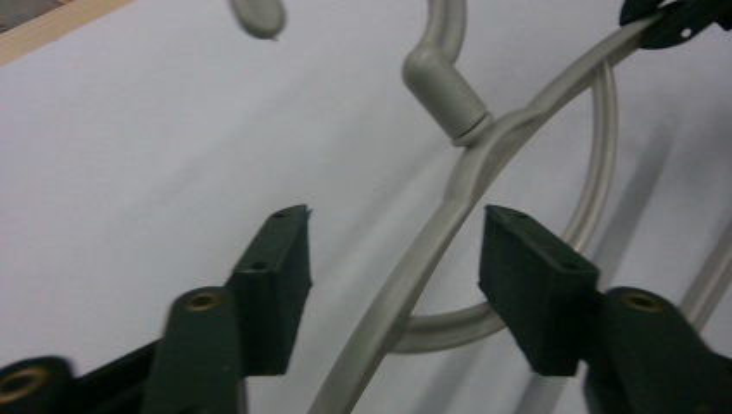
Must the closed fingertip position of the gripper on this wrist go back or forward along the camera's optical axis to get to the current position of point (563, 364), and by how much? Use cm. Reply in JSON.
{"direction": "back", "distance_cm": 3.9}

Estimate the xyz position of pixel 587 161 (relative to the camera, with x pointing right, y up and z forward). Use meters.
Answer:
(0.132, 0.026, 0.218)

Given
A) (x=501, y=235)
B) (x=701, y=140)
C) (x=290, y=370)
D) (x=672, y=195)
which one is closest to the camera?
(x=501, y=235)

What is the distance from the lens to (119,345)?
0.530ft

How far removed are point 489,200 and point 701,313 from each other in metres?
0.106

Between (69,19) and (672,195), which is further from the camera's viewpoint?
(69,19)

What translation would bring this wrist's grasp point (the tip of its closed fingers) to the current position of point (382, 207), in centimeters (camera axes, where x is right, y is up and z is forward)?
(-0.1, 0.5, 8.9)

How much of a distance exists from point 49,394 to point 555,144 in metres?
0.247

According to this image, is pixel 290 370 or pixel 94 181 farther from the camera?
pixel 94 181

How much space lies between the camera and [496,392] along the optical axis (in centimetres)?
15.1

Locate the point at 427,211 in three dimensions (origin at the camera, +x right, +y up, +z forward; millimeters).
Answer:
(34, -3, 200)

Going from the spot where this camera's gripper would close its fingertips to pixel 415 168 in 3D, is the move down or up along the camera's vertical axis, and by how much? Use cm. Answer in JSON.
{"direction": "up", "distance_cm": 2.8}

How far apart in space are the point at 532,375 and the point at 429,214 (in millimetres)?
87

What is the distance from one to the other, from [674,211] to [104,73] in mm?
375

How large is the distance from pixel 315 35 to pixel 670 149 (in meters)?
0.256

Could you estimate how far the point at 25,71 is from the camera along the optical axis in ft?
0.880

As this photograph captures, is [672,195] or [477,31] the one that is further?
[477,31]

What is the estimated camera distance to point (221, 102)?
250 millimetres

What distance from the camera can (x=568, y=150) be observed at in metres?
0.224

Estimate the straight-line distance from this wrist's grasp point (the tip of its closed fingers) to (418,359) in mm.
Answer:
76

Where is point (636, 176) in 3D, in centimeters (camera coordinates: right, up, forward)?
(15.7, 1.7, 21.4)

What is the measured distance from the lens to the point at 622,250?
187mm

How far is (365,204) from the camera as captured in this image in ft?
0.666

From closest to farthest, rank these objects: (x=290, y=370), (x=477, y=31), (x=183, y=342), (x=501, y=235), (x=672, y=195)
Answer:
1. (x=183, y=342)
2. (x=501, y=235)
3. (x=290, y=370)
4. (x=672, y=195)
5. (x=477, y=31)

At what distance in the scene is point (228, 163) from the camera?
0.722 ft

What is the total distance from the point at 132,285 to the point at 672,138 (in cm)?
31.8

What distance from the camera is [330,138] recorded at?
0.756 feet
